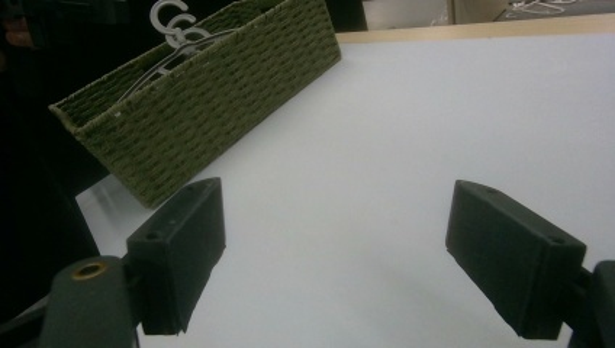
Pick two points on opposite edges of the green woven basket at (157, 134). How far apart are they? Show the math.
Real size ~ 36.5 cm
Opposite edges: (99, 158), (331, 27)
Apparent size = sqrt((331 - 99)**2 + (158 - 27)**2) = 266 px
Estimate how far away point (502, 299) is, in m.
0.077
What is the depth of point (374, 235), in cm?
23.7
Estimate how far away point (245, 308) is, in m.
0.232
